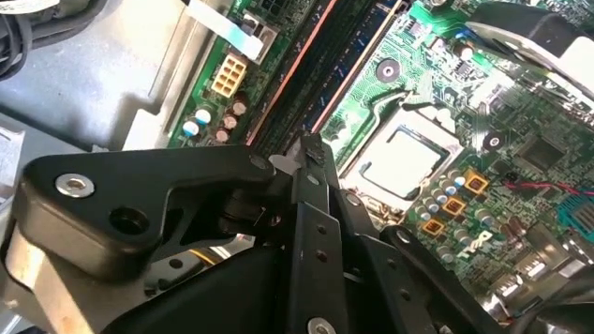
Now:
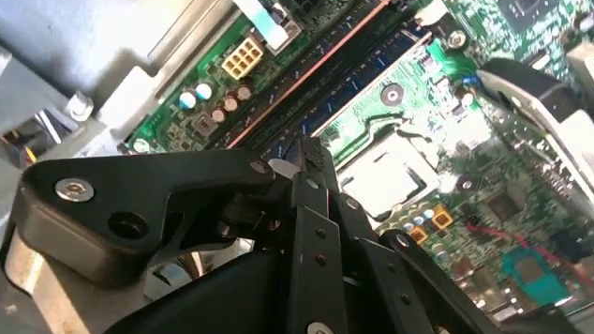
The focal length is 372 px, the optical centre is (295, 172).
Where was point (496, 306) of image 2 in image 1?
[559, 262]
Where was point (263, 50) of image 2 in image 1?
[246, 62]
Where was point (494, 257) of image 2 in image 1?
[547, 210]
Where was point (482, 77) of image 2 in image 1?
[472, 28]
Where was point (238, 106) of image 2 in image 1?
[238, 122]
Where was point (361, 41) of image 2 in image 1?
[339, 27]
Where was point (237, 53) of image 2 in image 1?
[222, 72]
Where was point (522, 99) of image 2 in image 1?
[514, 42]
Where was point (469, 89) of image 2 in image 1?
[467, 43]
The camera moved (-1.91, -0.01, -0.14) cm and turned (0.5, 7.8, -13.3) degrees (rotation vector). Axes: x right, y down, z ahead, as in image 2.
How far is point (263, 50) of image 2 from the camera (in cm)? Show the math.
In image 1: (246, 62)
Lens distortion: small
Corrected for the turn = (246, 62) rotated by (-0.5, -7.8, 13.3) degrees = (221, 49)
Parallax in x = 221 - 263 = -42 px
Pixels from centre = 221 - 295 = -74 px
Depth = (focal length × move right - pixels from centre × move ahead) / parallax = (372 × (-1.91) - (-74) × (-0.14)) / (-42) = (-710.52 - 10.36) / (-42) = -720.88 / (-42) = 17.2 cm
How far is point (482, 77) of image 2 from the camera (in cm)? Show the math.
In image 1: (472, 28)
Lens distortion: small
Corrected for the turn = (472, 28) rotated by (-0.5, -7.8, 13.3) degrees = (439, 76)
Parallax in x = 439 - 482 = -43 px
Pixels from centre = 439 - 295 = 144 px
Depth = (focal length × move right - pixels from centre × move ahead) / parallax = (372 × (-1.91) - 144 × (-0.14)) / (-43) = (-710.52 - (-20.16)) / (-43) = -690.36 / (-43) = 16.1 cm
